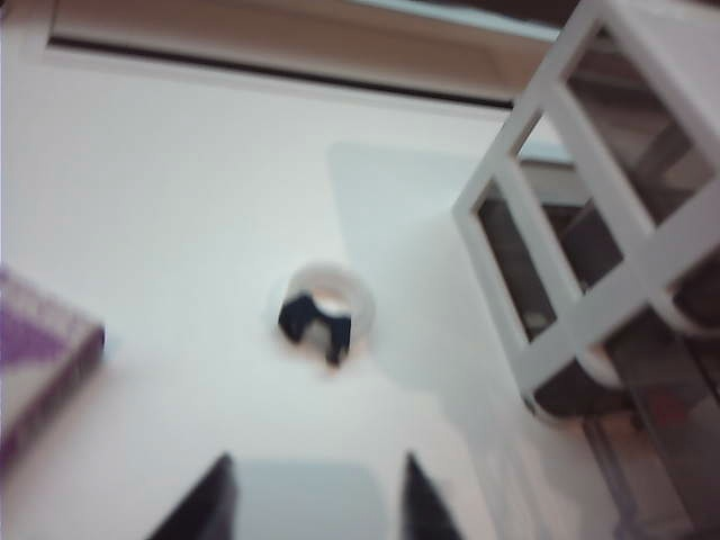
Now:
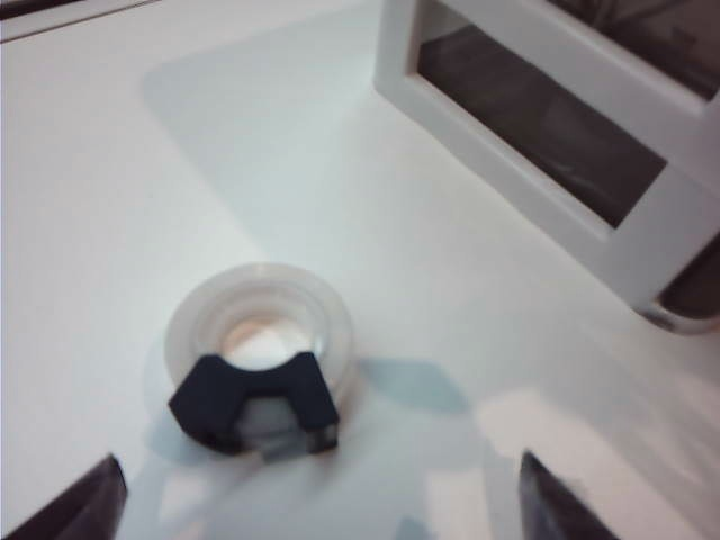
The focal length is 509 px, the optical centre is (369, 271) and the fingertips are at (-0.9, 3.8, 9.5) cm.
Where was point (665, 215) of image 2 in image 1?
[548, 347]
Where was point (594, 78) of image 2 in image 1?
[542, 260]
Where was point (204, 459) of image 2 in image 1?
[280, 338]
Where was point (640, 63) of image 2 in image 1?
[563, 265]
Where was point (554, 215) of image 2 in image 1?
[506, 326]
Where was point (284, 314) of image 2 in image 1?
[345, 297]
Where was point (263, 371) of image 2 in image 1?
[326, 316]
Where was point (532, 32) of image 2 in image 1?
[527, 223]
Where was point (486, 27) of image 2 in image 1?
[511, 207]
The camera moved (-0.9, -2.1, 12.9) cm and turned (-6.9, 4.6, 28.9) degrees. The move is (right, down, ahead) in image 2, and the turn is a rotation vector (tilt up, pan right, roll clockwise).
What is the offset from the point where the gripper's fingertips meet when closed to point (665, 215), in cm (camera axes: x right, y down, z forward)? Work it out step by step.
In image 1: (548, 347)
Lens distortion: small
Corrected for the turn = (548, 347) rotated by (6.9, -4.6, -28.9) degrees = (504, 203)
Disparity in x = 504 − 665 = -161 px
Pixels from centre = 504 − 369 = 135 px
Depth = (focal length × move right − pixels from centre × move ahead) / disparity = (509 × (-0.9) − 135 × 12.9) / (-161) = (-458.1 − 1741.5) / (-161) = -2199.6 / (-161) = 13.7 cm
Right of the camera = (x − centre x) × depth / focal length = (665 − 369) × 13.7 / 509 = 8.0 cm
Down from the camera = (y − centre y) × depth / focal length = (215 − 271) × 13.7 / 509 = -1.5 cm
From the fingertips = (right, down, depth) − fingertips = (8.0, -1.5, 13.7) − (-0.9, 3.8, 9.5) = (8.9, -5.3, 4.2) cm
If I closed now, would that point be between the fingertips? no
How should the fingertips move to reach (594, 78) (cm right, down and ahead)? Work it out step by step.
In image 1: (542, 260)
Lens distortion: small
Corrected for the turn = (542, 260) rotated by (6.9, -4.6, -28.9) degrees = (460, 129)
Disparity in x = 460 − 594 = -134 px
Pixels from centre = 460 − 369 = 91 px
Depth = (focal length × move right − pixels from centre × move ahead) / disparity = (509 × (-0.9) − 91 × 12.9) / (-134) = (-458.1 − 1173.9) / (-134) = -1632 / (-134) = 12.2 cm
Right of the camera = (x − centre x) × depth / focal length = (594 − 369) × 12.2 / 509 = 5.4 cm
Down from the camera = (y − centre y) × depth / focal length = (78 − 271) × 12.2 / 509 = -4.6 cm
From the fingertips = (right, down, depth) − fingertips = (5.4, -4.6, 12.2) − (-0.9, 3.8, 9.5) = (6.3, -8.4, 2.7) cm
If I closed now, would that point be between the fingertips? no
